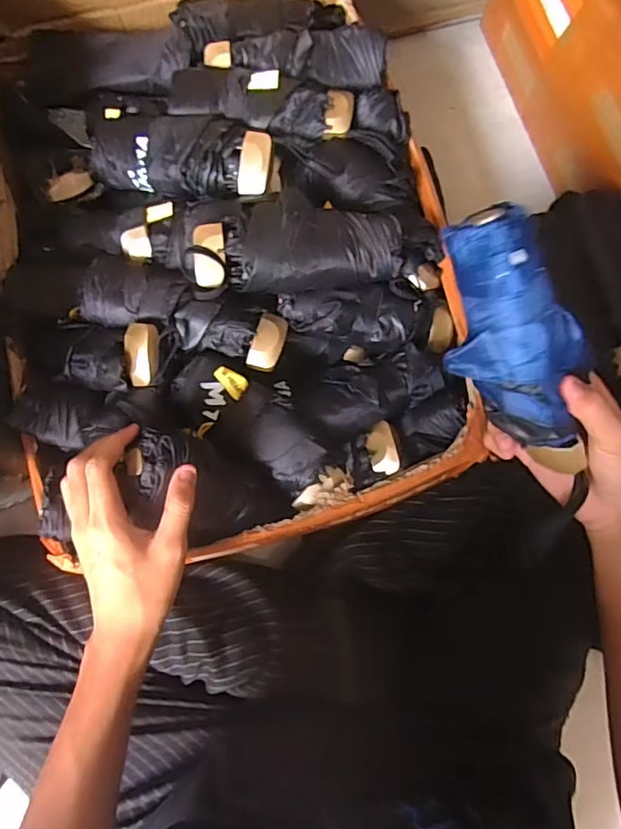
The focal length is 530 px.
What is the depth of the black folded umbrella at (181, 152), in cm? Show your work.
Edges: (89, 156), (274, 158)
Actual size: about 16.9 cm
Size in pixels = sqrt((274 - 89)^2 + (158 - 156)^2) = 185 px
Distance from the camera = focal length * actual size / size in pixels = 530 * 16.9 / 185 = 48.4 cm
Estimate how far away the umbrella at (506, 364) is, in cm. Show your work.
Edges: (455, 224), (577, 491)
Actual size: about 17.9 cm
Size in pixels = sqrt((577 - 455)^2 + (491 - 224)^2) = 294 px
Distance from the camera = focal length * actual size / size in pixels = 530 * 17.9 / 294 = 32.3 cm
